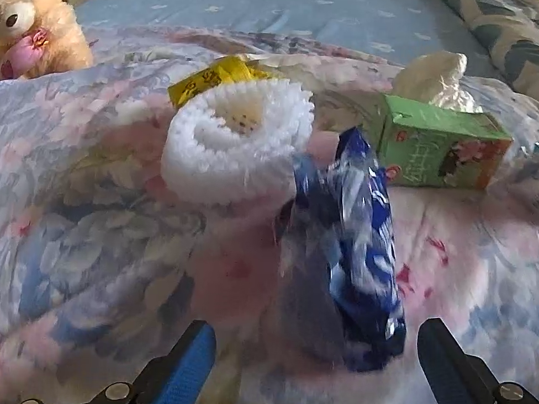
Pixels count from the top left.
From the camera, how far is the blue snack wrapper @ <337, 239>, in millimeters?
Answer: 120 mm
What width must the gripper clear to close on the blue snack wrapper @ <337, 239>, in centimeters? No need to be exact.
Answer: 4 cm
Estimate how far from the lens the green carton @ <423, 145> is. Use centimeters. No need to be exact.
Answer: 19 cm
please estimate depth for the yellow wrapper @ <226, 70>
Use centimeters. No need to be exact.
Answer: 19 cm
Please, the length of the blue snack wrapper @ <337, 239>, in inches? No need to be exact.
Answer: 3 in
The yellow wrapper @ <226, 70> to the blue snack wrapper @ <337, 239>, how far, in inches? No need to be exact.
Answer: 5 in
